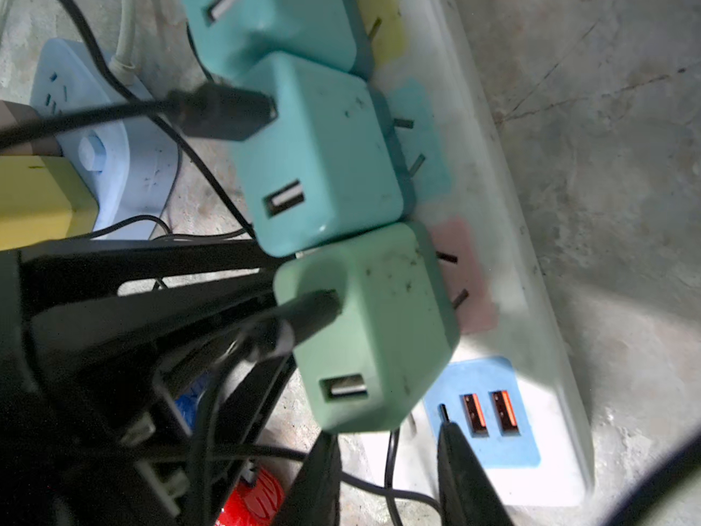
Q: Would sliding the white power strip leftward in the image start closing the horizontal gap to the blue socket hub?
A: yes
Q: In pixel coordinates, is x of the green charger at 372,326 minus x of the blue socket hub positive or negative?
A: positive
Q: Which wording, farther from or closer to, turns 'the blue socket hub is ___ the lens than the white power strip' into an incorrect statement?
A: closer to
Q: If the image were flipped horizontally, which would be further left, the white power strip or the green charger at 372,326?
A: the white power strip
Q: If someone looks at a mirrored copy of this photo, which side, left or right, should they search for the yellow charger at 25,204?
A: right
